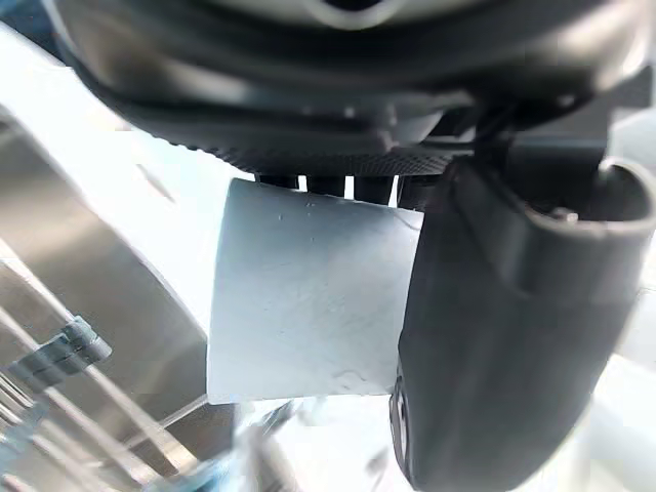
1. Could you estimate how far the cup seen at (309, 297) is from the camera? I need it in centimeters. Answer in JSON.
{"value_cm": 8.3}
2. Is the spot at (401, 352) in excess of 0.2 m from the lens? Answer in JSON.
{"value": false}
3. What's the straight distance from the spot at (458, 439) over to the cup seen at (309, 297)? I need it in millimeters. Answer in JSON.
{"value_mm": 47}
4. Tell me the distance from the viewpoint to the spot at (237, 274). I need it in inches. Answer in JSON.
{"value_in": 3.2}
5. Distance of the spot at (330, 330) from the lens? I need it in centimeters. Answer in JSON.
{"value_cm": 8.4}
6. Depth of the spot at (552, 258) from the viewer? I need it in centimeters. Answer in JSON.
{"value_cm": 4.3}
